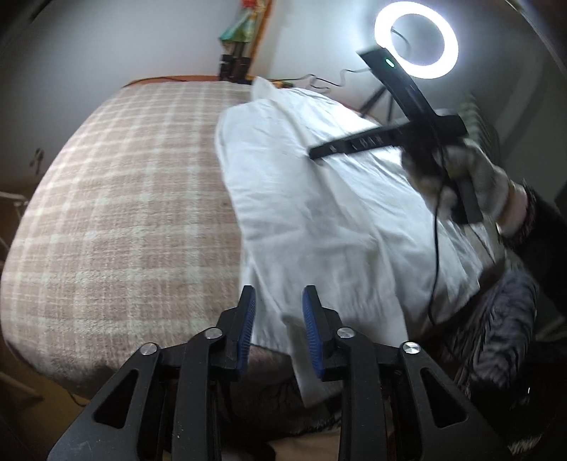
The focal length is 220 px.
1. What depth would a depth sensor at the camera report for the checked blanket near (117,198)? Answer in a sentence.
The estimated depth of the checked blanket near (117,198) from the camera is 16.6 cm.
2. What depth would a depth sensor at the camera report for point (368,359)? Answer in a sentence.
The estimated depth of point (368,359) from the camera is 6.1 cm.
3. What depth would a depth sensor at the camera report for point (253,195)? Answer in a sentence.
The estimated depth of point (253,195) from the camera is 19.7 cm.
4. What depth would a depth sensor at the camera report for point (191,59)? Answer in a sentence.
The estimated depth of point (191,59) from the camera is 41.1 cm.
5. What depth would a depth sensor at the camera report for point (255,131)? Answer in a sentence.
The estimated depth of point (255,131) from the camera is 26.8 cm.
